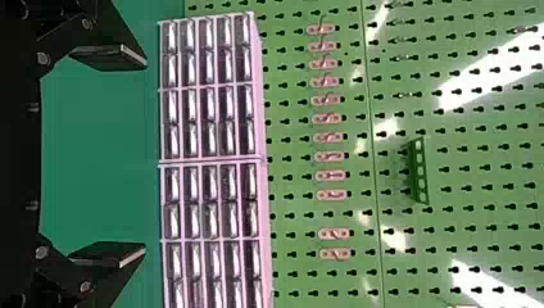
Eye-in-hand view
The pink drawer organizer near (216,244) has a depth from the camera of 577 mm.
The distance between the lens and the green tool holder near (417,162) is 665 mm.
